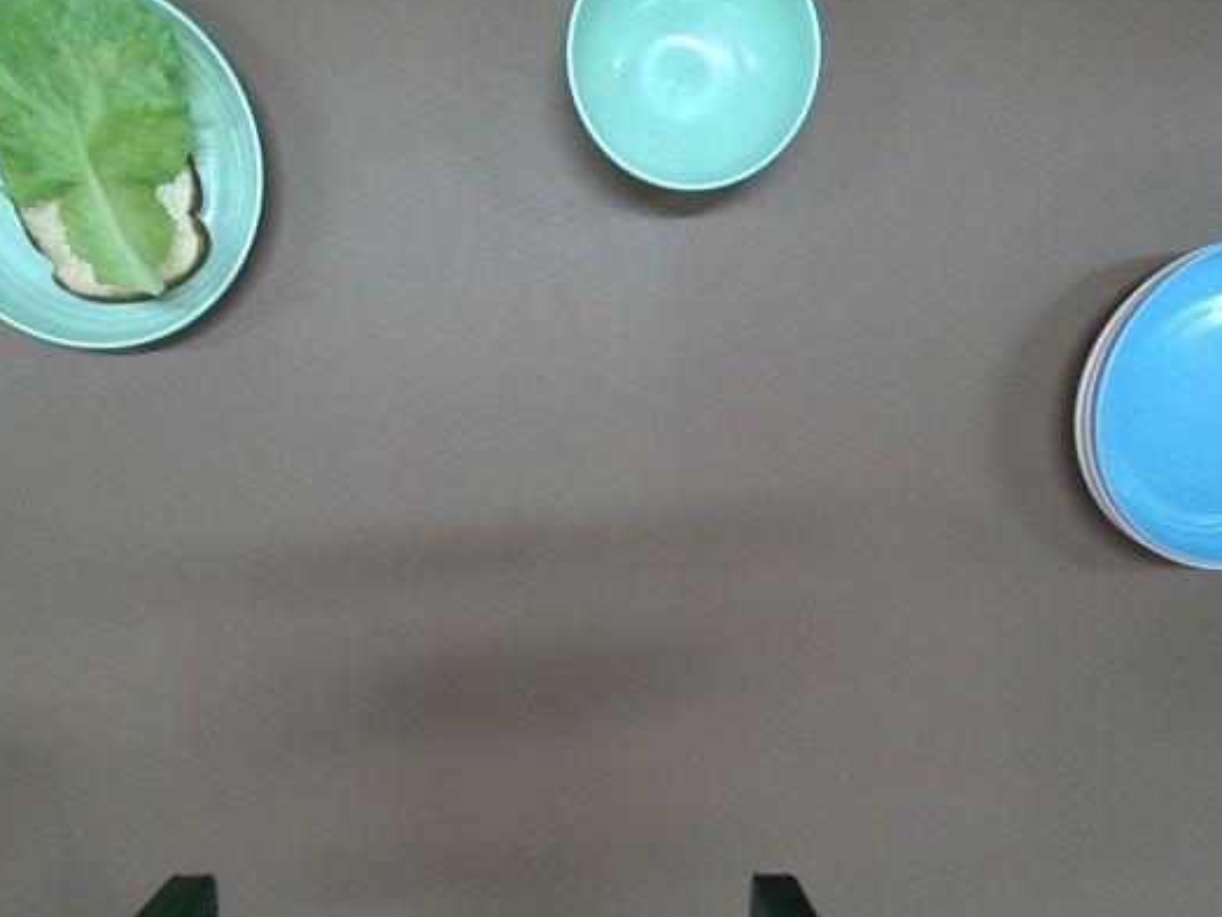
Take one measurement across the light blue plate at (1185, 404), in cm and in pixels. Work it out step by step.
True size: about 18.4 cm
Edge pixels: (1187, 262), (1187, 561)
Apparent size = 561 - 262 = 299 px
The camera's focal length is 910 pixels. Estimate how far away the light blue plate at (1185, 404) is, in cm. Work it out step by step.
Depth = focal length * true size / apparent size = 910 * 18.4 / 299 = 56.0 cm
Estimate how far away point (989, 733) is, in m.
0.617
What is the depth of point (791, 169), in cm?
53.6
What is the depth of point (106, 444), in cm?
55.8
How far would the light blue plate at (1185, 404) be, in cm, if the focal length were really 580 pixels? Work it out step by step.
Depth = focal length * true size / apparent size = 580 * 18.4 / 299 = 35.7 cm
